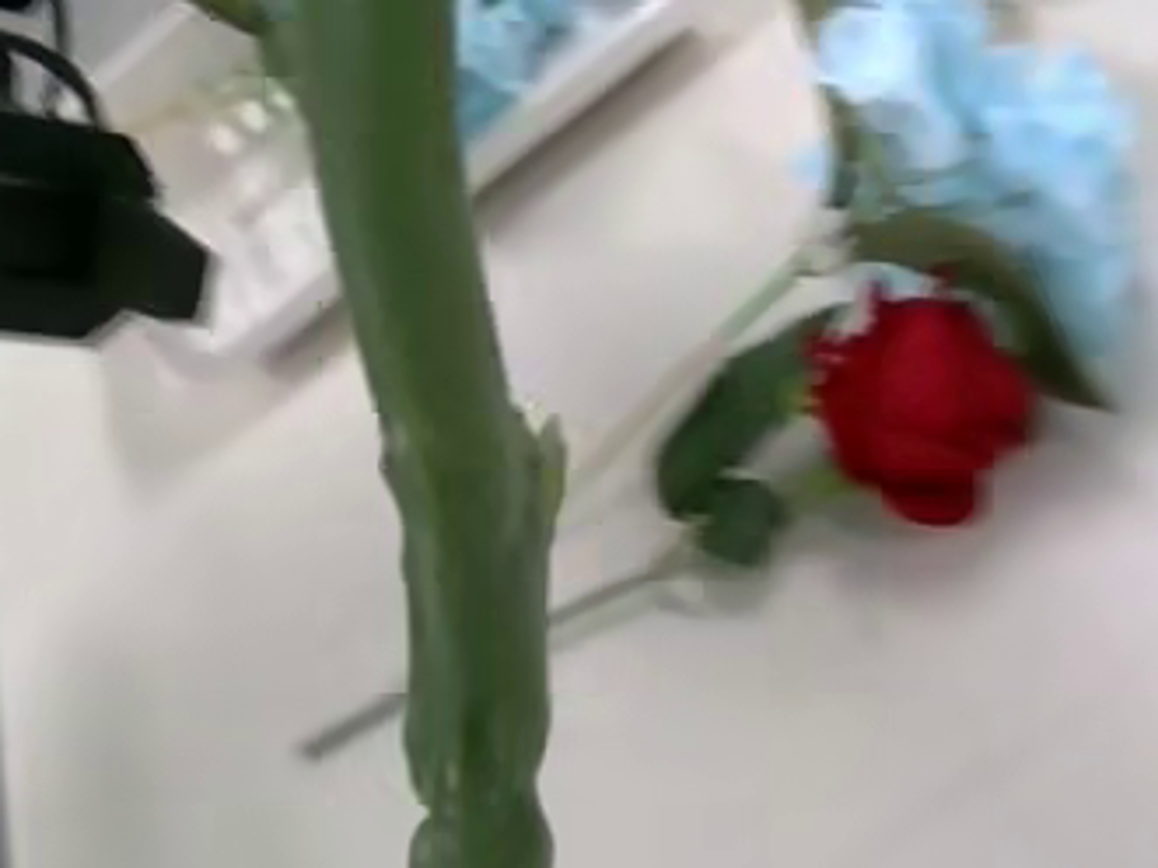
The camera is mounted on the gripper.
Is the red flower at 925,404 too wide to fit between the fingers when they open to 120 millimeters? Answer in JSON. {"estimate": false}
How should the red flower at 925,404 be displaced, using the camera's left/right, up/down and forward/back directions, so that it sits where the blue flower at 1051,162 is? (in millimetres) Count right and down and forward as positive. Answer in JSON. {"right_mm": 35, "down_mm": -74, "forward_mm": -13}
